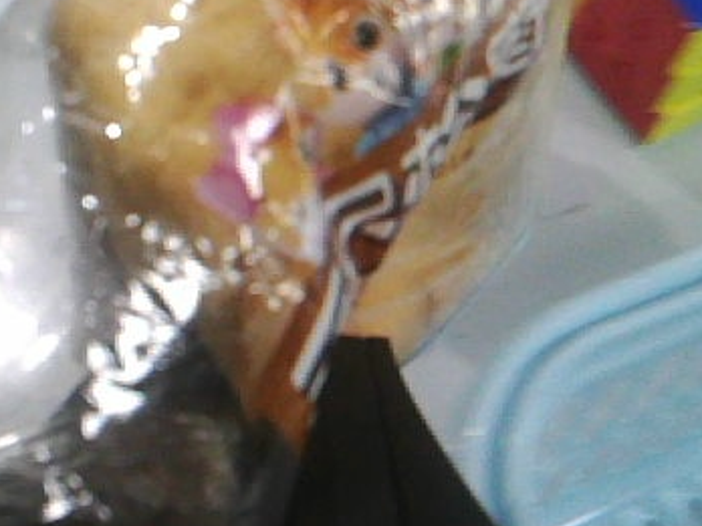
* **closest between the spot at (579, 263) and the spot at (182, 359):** the spot at (182, 359)
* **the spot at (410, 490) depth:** 89 millimeters
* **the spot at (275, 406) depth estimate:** 95 millimeters
